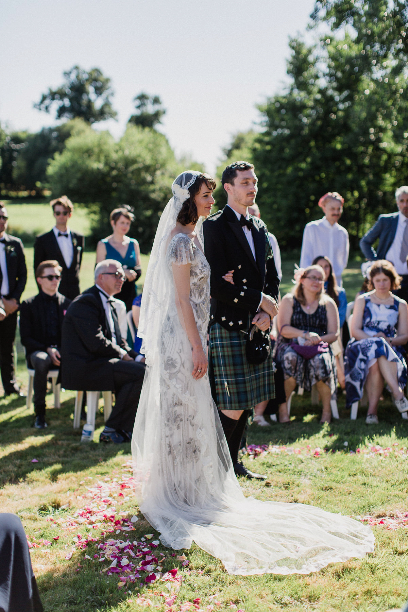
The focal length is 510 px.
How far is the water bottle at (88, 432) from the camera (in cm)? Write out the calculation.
Opposite edges: (86, 423), (84, 442)
Physical size: about 18.7 cm
Size in pixels = sqrt((86 - 84)^2 + (442 - 423)^2) = 19 px
Depth = focal length * physical size / size in pixels = 510 * 18.7 / 19 = 501.9 cm
